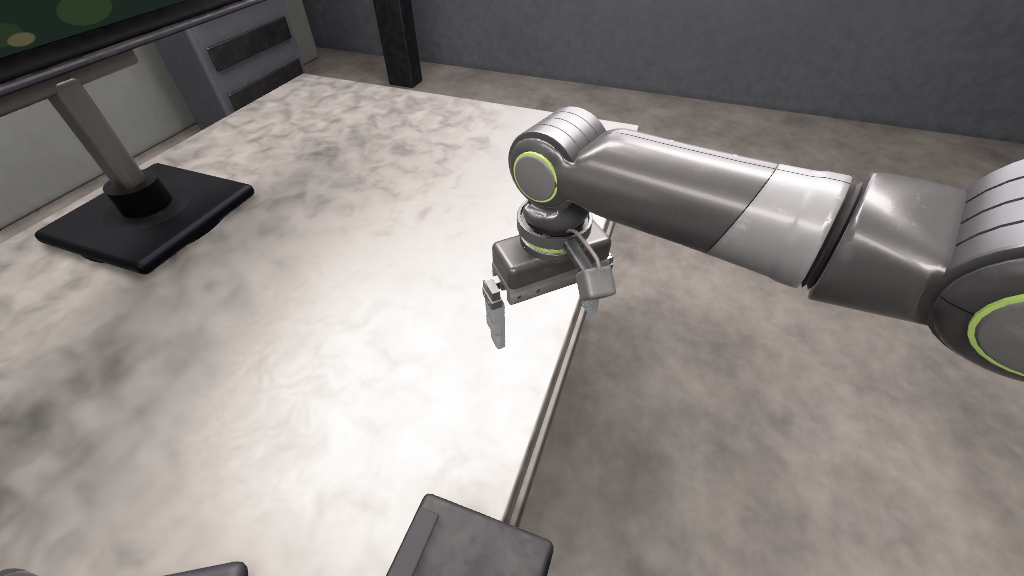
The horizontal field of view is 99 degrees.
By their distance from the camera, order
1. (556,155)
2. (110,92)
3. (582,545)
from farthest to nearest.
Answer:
1. (110,92)
2. (582,545)
3. (556,155)

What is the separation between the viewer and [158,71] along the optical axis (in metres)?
2.504

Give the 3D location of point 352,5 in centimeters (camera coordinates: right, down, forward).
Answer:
(-123.7, -219.1, 341.4)

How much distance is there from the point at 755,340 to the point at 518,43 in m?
2.655

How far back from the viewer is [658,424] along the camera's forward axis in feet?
4.531

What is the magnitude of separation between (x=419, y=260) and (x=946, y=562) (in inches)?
59.53

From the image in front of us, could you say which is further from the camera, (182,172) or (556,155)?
(182,172)

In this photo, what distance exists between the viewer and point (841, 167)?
2.422m

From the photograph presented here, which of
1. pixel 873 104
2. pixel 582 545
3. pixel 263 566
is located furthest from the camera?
pixel 873 104

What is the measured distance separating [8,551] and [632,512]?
3.887 feet

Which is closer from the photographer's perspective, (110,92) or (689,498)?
(689,498)

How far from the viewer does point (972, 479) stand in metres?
1.263

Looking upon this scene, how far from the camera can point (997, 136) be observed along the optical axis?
2617 millimetres

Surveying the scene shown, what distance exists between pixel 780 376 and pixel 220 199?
169.8cm

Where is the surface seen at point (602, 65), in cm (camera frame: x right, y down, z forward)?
(63.6, -156.4, 309.5)

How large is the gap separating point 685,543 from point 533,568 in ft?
2.938

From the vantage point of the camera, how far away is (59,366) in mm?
657

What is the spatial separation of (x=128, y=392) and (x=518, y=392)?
555mm

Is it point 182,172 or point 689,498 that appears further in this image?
point 689,498

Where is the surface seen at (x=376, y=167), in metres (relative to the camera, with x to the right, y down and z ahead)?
(-0.321, -0.285, 1.042)

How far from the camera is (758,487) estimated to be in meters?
1.249

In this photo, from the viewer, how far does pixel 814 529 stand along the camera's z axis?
1.174 metres

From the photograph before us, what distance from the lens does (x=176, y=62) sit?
2.351 m
